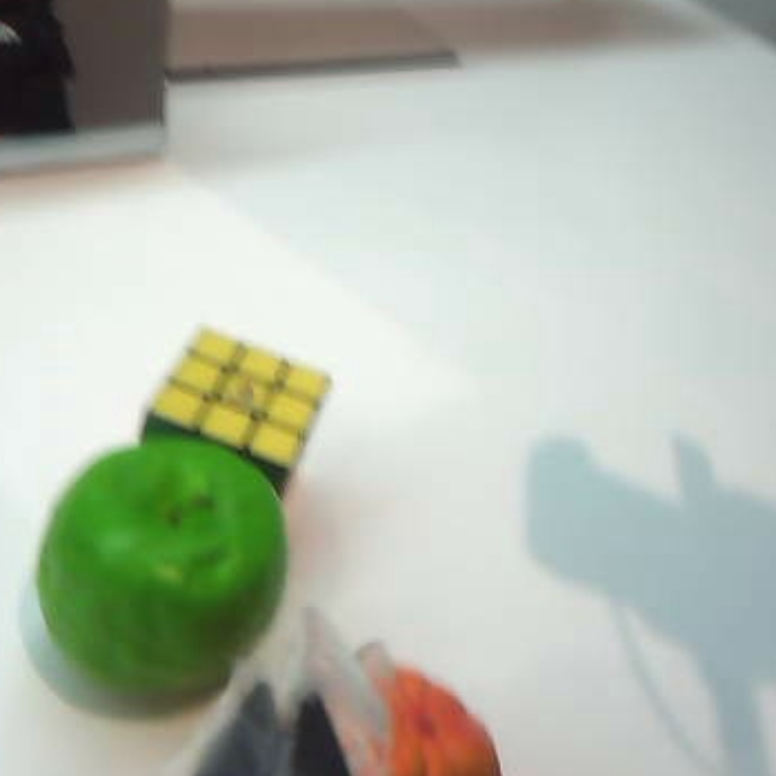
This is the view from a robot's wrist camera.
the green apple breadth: 3.0 inches
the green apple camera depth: 11.8 inches
